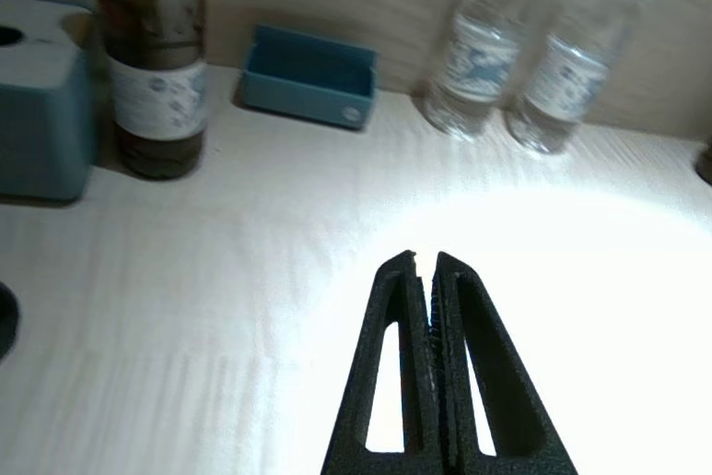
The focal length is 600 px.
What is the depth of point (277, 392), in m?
0.346
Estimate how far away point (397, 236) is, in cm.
45.7
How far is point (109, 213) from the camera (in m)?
0.404
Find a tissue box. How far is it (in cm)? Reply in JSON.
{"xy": [309, 75], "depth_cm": 53.5}
